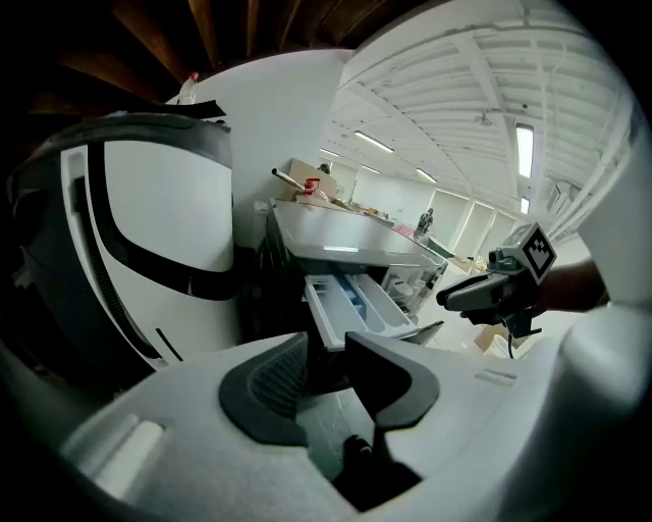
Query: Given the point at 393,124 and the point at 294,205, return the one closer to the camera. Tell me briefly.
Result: The point at 294,205 is the nearer one.
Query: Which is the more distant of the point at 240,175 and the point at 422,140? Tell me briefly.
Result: The point at 422,140 lies farther out.
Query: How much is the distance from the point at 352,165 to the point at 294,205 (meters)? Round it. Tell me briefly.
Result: It's about 6.2 metres.
